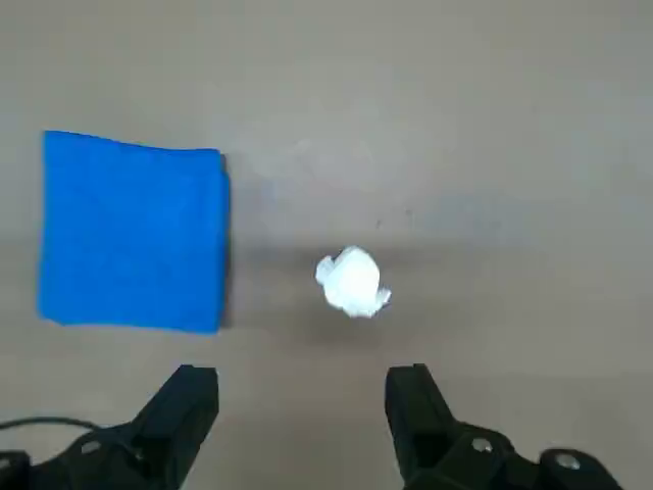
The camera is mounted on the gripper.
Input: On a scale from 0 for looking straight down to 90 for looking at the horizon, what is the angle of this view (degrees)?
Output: 6
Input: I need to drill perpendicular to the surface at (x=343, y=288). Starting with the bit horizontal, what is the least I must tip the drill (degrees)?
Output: 80
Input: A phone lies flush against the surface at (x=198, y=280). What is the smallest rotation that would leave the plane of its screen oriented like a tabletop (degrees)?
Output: 4
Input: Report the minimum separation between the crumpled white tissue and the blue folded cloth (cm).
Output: 9.1
